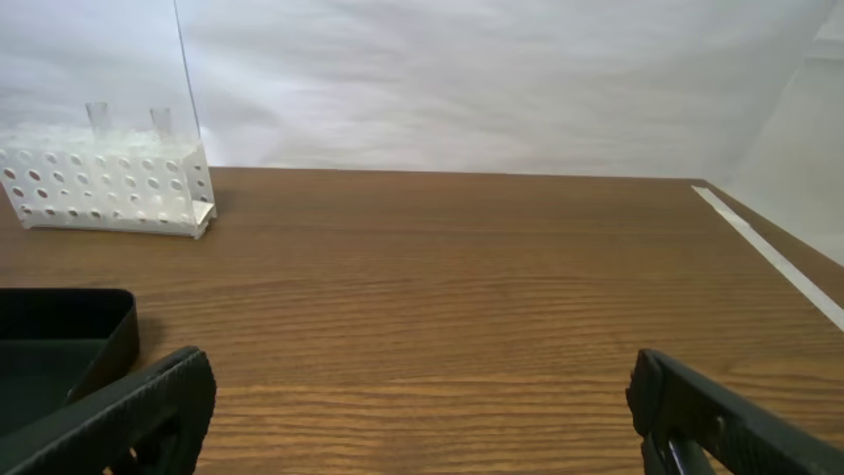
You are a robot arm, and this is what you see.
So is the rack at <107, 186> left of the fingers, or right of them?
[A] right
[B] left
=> [B]
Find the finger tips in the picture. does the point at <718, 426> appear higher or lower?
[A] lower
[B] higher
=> [A]
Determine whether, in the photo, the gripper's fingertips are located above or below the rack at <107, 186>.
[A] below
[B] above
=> [A]
